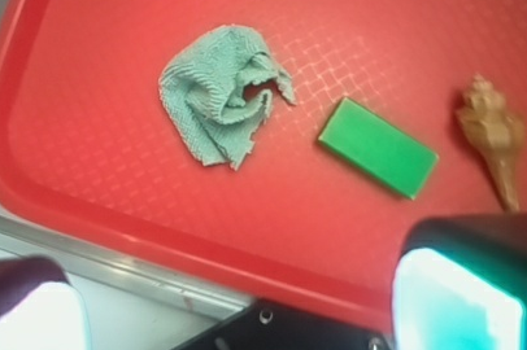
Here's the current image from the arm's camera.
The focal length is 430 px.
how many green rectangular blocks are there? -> Just one
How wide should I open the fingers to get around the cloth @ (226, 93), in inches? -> Close to 2.6 inches.
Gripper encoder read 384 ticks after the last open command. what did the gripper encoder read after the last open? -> It read 384 ticks.
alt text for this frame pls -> A crumpled cloth, a green block and a shell-like object on a red tray.
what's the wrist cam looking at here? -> It's looking down at a red tray with a wadded pale green cloth, a rectangular green block and a tan spiral object, with gripper parts at the bottom edge.
